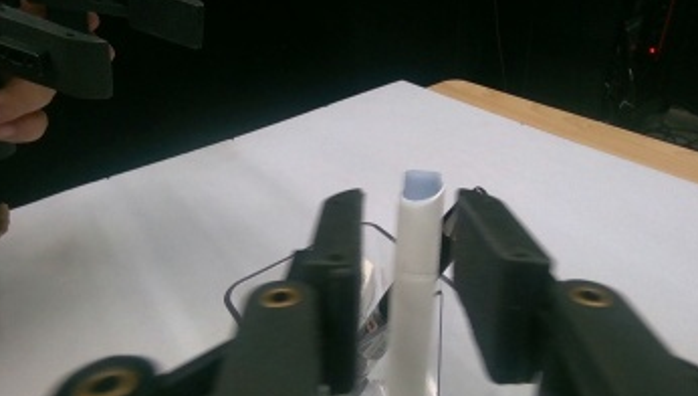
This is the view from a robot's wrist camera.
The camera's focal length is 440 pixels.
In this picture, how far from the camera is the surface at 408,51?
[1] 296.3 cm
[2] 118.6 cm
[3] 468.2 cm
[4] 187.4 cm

[2] 118.6 cm

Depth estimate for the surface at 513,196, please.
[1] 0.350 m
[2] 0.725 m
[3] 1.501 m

[1] 0.350 m

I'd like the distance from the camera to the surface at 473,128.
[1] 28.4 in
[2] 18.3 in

[2] 18.3 in

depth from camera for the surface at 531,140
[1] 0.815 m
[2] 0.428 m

[2] 0.428 m

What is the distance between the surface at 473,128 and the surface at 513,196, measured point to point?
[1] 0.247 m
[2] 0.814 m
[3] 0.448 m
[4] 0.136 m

[4] 0.136 m

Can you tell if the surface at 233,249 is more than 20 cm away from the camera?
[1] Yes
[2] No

[1] Yes

